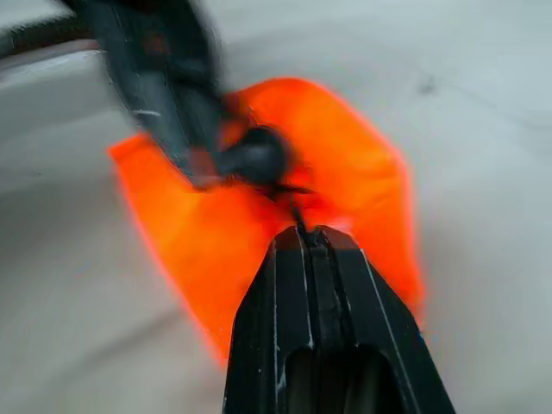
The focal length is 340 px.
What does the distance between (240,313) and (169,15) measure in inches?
3.90

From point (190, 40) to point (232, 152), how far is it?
0.041 m

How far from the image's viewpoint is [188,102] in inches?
4.19

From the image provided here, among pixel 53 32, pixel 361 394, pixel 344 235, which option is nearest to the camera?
pixel 361 394

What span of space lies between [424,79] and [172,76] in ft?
0.786

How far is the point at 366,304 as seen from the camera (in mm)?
62

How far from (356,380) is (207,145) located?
0.250 ft

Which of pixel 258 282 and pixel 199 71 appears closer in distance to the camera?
pixel 258 282

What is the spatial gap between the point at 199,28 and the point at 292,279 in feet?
0.309

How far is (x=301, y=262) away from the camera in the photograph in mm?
73

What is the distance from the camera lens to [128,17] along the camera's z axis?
10.5cm

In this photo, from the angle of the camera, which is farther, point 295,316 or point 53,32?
point 53,32

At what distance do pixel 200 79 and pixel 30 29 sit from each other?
0.078 metres

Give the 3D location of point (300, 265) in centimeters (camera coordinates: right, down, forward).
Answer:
(0.6, 1.2, 7.2)

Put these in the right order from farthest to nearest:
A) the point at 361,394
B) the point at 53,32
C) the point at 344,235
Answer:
the point at 53,32 > the point at 344,235 > the point at 361,394

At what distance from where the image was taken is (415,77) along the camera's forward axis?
10.94 inches

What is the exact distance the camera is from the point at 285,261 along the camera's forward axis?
7.3cm

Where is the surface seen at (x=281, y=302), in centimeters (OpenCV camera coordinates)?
(0.2, 1.8, 6.3)

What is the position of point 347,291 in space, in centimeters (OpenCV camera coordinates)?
(1.4, 1.6, 6.4)

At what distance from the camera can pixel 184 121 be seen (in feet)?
0.337

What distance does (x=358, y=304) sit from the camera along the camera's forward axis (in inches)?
2.45

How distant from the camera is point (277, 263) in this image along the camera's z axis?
73 mm

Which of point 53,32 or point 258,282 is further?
point 53,32
